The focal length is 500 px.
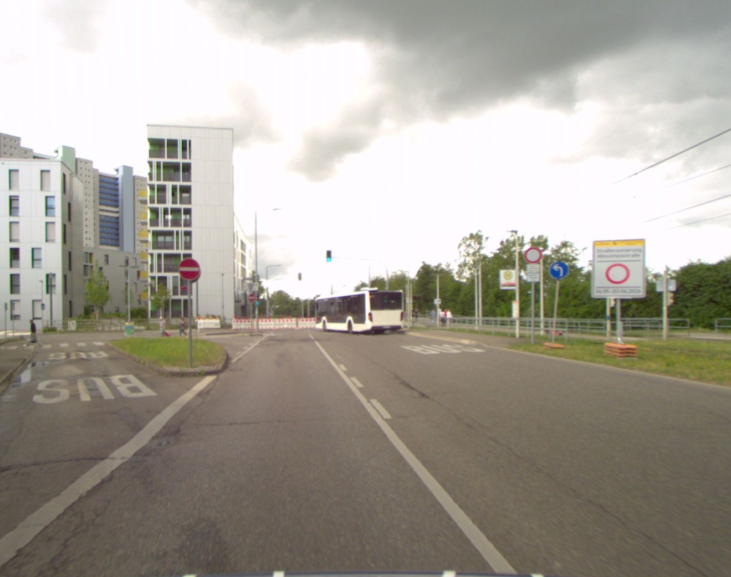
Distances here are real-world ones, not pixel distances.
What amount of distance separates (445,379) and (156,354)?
10.6 meters

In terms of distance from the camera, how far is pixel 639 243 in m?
15.3

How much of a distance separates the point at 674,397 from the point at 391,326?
23.4 metres

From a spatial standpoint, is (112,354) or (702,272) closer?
(112,354)

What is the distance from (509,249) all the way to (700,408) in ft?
172

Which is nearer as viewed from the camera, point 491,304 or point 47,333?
point 47,333

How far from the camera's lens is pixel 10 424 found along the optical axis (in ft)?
23.4

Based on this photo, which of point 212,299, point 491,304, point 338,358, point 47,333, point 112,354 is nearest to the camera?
point 338,358

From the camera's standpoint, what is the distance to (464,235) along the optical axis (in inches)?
2951

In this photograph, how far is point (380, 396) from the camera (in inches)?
379

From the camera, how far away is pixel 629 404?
8840mm

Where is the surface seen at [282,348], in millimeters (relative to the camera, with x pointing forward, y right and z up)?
(22421, -3944, -2744)

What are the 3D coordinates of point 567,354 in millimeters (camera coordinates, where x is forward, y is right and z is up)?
(16511, 5855, -2066)

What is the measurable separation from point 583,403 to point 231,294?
185ft

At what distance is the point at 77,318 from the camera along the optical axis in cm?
4500

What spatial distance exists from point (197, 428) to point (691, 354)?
55.1ft

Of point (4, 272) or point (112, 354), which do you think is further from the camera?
point (4, 272)

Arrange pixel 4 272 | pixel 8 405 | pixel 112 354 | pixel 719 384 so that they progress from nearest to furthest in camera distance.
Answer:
pixel 8 405, pixel 719 384, pixel 112 354, pixel 4 272

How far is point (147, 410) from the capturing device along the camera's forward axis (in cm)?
824

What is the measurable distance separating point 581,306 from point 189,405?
44.5 meters

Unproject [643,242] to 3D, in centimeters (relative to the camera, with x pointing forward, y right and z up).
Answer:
(1527, 724, 116)

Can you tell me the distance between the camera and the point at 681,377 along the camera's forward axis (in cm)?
1129

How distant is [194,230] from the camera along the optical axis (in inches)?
2366
